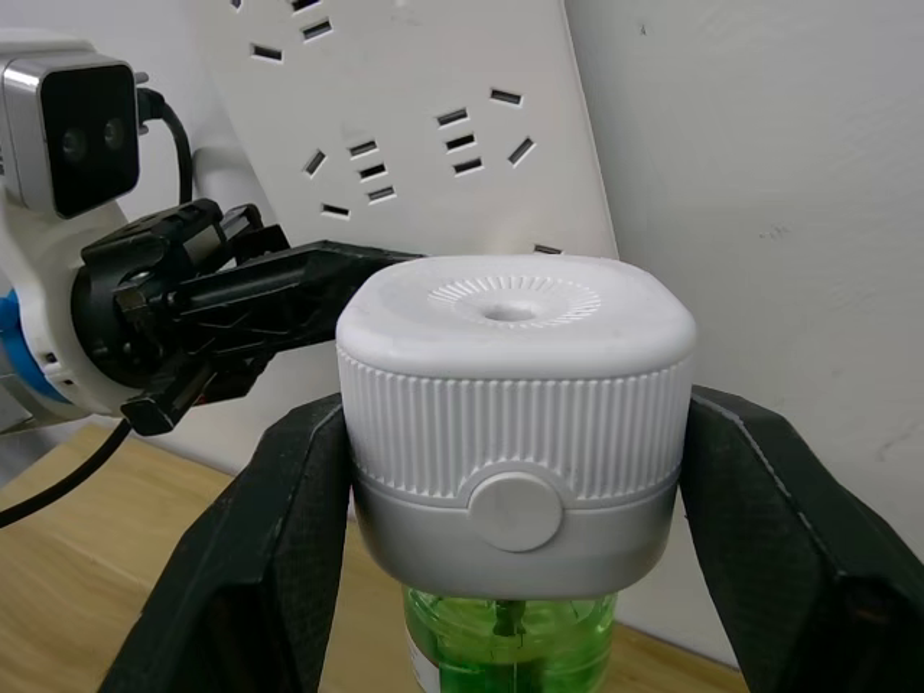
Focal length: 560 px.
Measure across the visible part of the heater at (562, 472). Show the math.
Physical span ≈ 4.9 cm
Endpoints: (355, 472), (677, 472)
Span in the image = 677 − 355 = 322 px
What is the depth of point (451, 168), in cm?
15.5
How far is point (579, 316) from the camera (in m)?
0.09
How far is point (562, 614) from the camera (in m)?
0.10
